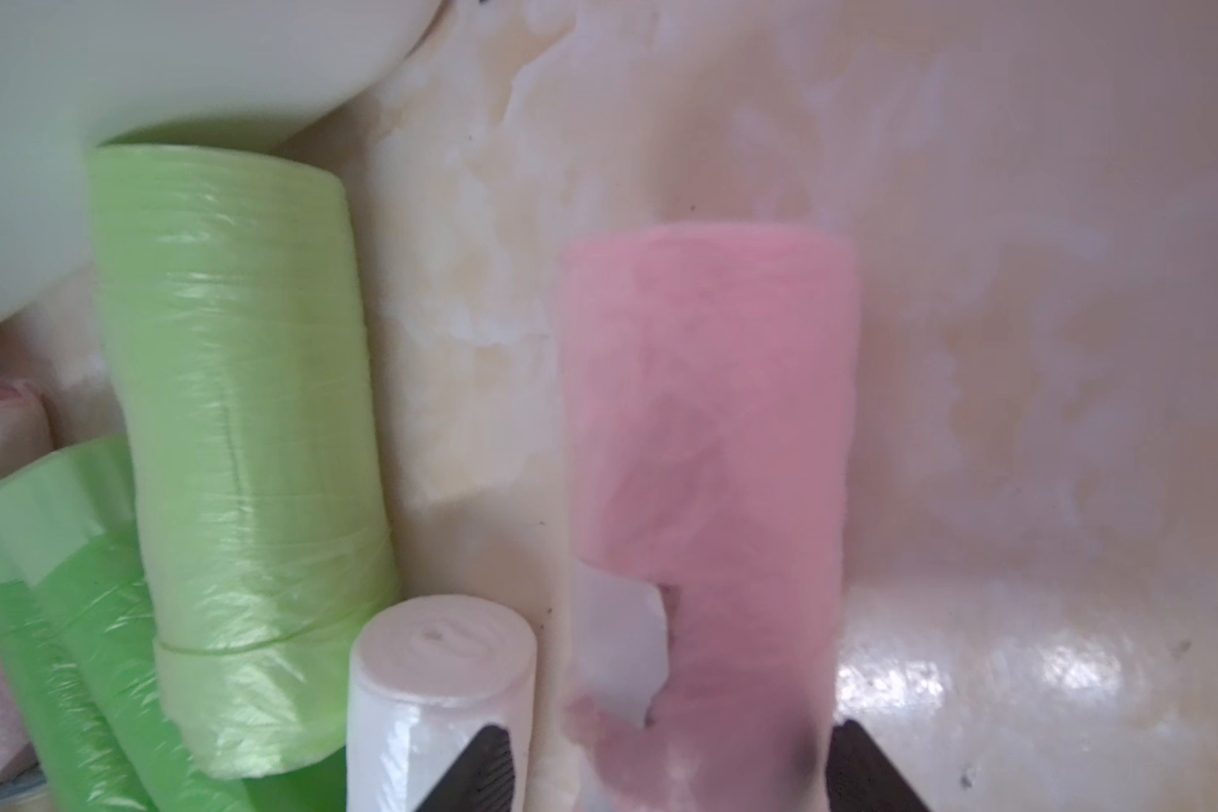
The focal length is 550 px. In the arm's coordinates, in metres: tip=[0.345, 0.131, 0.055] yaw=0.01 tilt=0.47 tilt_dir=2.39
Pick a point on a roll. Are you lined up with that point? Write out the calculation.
Roll: pixel (231, 314)
Spot straight below the gripper: (662, 757)
Gap right in the image ~ -0.098 m
Gap up in the image ~ 0.071 m
Image right, in the arm's axes = (cos(yaw), sin(yaw)) = (cos(0.01), sin(0.01)) = (1.000, 0.010)
Image up, in the arm's axes = (-sin(yaw), cos(yaw)) = (-0.010, 1.000)
Move = gap right * image right + gap up * image up = -0.098 * (1.000, 0.010) + 0.071 * (-0.010, 1.000) = (-0.099, 0.070) m
Goal = tip + move = (0.345, 0.131) + (-0.099, 0.070) = (0.246, 0.201) m
Distance to move = sqrt((-0.099)**2 + 0.070**2) = 0.121 m
Lined up (within 0.02 m)? 0.121 >= 0.02, so no
